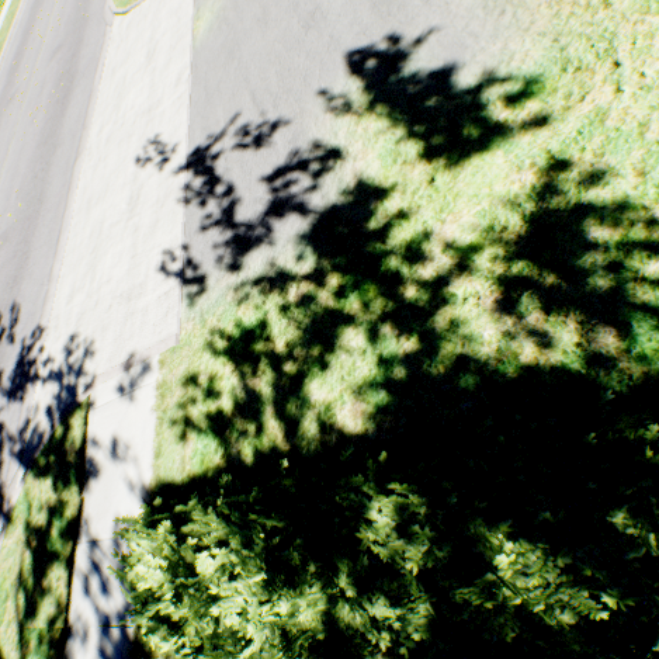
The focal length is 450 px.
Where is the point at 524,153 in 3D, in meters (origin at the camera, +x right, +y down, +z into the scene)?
(1.67, -1.54, 4.07)

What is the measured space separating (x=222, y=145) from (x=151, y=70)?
13.5ft

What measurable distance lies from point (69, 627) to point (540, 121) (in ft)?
22.7

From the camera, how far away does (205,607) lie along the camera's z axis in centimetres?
344

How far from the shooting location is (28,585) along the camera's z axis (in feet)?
17.4

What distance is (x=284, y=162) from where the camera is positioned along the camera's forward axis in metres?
5.73

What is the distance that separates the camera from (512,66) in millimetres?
4451

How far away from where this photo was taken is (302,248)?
16.5 feet

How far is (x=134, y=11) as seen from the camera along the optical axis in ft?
35.8

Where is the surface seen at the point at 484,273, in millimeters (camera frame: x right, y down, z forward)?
(1258, -476, 3882)

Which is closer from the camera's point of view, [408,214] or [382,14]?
[408,214]

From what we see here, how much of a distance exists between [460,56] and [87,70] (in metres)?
11.0

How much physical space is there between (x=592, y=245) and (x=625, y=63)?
166 cm

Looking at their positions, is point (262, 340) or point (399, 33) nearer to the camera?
point (262, 340)

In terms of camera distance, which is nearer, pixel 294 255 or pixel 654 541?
pixel 654 541

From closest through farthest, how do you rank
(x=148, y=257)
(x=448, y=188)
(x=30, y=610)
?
1. (x=448, y=188)
2. (x=30, y=610)
3. (x=148, y=257)

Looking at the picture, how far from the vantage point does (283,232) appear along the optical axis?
529 centimetres

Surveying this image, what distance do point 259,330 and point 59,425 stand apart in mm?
3584

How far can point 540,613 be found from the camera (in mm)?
2306

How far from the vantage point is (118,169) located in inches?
318

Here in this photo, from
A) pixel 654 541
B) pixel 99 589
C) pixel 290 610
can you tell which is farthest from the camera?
pixel 99 589

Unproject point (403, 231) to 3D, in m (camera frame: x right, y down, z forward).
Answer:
(0.69, -0.96, 4.43)

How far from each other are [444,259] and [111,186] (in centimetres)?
673
